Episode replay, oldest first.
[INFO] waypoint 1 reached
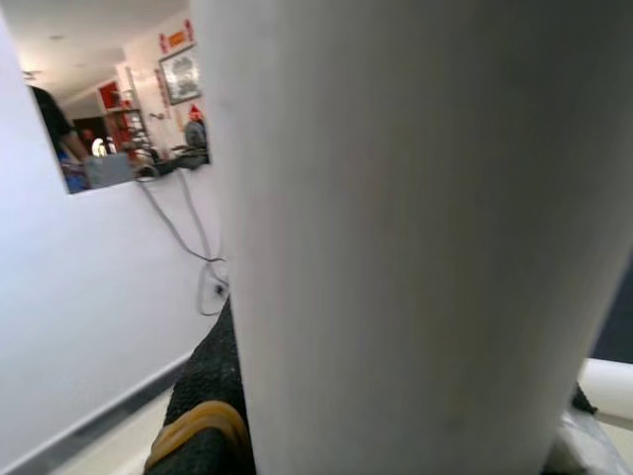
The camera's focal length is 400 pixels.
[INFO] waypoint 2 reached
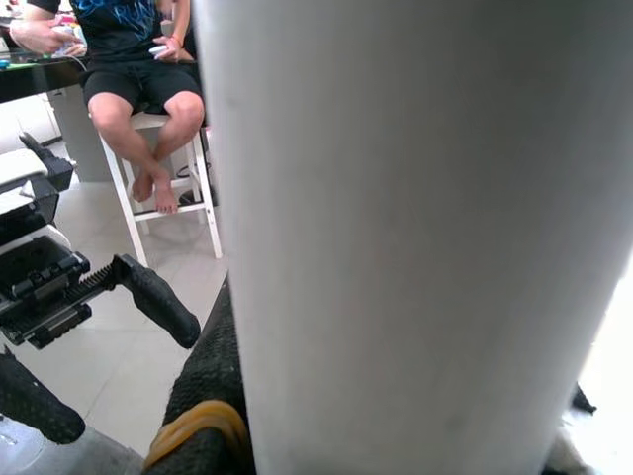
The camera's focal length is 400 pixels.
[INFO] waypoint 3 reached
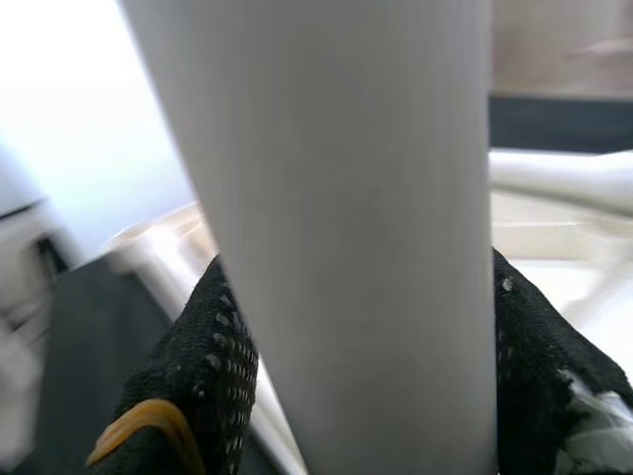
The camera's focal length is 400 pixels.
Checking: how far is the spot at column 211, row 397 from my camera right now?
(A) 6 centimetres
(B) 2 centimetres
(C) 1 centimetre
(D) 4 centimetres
(A)
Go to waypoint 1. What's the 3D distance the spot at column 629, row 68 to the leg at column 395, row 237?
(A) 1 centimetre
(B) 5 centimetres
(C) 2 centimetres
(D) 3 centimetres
(D)
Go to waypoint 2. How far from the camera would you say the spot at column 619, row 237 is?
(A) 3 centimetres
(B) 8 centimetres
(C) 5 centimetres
(C)
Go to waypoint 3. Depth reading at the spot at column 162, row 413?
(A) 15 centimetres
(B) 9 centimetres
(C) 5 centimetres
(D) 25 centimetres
(C)
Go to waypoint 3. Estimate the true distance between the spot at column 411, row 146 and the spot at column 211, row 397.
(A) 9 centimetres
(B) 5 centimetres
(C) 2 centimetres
(B)
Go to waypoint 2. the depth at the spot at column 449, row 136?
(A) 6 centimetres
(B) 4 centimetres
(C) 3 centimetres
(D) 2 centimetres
(B)
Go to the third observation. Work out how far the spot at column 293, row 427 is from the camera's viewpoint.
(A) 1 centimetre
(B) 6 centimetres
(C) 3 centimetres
(B)
